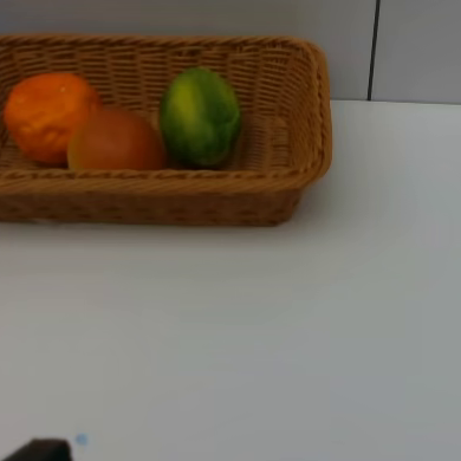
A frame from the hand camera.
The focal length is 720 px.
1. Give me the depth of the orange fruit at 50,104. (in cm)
52.8 cm
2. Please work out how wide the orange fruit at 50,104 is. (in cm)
5.7 cm
